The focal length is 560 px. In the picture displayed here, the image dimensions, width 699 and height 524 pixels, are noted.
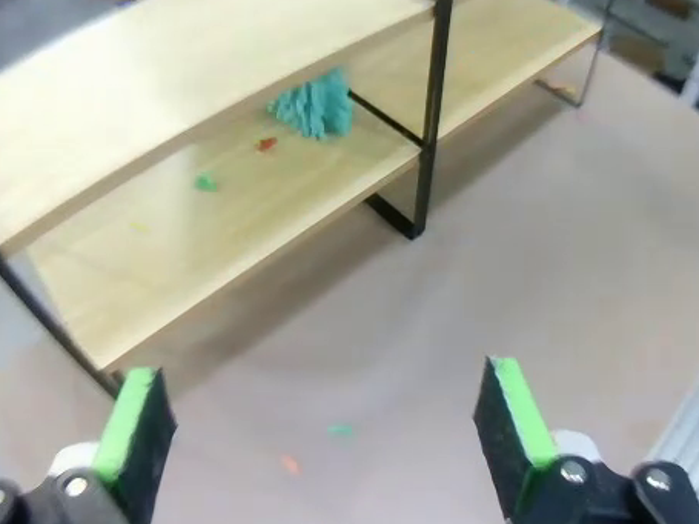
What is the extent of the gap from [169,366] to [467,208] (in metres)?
0.44

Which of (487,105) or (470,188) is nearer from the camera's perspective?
(487,105)

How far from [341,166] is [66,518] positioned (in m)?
0.52

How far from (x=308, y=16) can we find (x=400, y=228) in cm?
35.3

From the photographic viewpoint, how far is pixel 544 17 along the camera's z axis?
744 millimetres

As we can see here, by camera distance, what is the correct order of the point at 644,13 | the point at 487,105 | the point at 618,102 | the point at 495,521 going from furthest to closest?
1. the point at 644,13
2. the point at 618,102
3. the point at 487,105
4. the point at 495,521

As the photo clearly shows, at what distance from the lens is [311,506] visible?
0.53 metres

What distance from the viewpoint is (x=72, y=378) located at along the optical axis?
1.992 feet

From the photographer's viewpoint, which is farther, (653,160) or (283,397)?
(653,160)

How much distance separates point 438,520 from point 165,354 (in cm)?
36.0

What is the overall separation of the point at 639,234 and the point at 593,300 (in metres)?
0.14

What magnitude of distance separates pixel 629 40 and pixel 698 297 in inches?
80.65

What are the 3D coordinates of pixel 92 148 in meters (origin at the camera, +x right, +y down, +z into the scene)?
(-0.173, -0.076, 0.344)

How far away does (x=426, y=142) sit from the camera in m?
0.57

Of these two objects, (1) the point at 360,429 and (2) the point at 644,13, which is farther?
(2) the point at 644,13

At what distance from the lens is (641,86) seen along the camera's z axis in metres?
0.90

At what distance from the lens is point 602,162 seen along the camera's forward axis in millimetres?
793

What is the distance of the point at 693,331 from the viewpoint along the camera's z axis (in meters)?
0.63

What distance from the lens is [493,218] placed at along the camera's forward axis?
736 millimetres

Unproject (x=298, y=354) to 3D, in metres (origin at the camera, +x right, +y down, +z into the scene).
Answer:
(-0.057, 0.106, 0.630)

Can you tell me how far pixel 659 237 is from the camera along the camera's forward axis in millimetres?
713

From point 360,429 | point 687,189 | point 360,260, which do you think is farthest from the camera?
point 687,189

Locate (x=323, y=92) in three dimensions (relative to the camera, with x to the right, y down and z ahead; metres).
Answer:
(-0.026, -0.173, 0.552)
